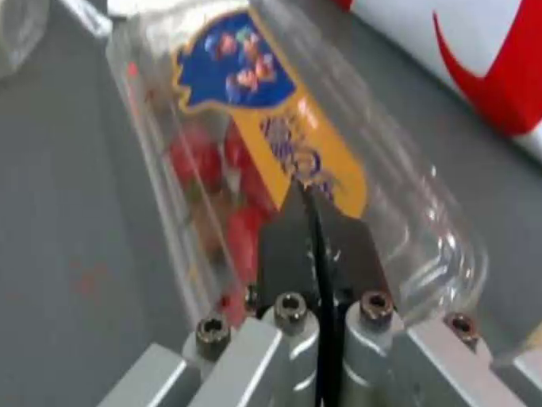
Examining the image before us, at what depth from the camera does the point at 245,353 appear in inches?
3.13

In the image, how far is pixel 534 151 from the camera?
0.289 m

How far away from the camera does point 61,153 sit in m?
0.211

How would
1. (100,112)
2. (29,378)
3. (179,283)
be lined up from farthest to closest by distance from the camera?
(100,112) → (179,283) → (29,378)

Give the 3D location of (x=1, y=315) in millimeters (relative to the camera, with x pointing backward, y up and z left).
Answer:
(-154, -34, 109)

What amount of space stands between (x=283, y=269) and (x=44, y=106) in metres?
0.194

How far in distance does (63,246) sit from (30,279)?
18mm

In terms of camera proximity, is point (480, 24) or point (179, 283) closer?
point (179, 283)

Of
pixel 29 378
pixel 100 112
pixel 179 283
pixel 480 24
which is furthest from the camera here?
pixel 480 24

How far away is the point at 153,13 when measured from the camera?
0.902 feet

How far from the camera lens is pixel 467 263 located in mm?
216

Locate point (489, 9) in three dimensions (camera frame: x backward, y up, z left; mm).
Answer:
(-270, 101, -152)

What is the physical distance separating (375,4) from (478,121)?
0.390 ft

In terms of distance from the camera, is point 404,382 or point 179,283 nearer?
point 404,382

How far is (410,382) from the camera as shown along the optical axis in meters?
0.080

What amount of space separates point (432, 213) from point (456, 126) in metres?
0.097

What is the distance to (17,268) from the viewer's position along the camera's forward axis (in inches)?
6.58

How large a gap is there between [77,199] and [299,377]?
15.1 centimetres

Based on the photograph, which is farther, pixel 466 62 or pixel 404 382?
pixel 466 62

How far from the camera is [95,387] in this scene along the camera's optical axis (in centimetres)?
14.5

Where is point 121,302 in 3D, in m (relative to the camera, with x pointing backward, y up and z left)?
(-0.167, -0.032, 0.065)

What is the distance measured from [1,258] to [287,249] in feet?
0.445

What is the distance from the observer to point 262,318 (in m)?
0.096
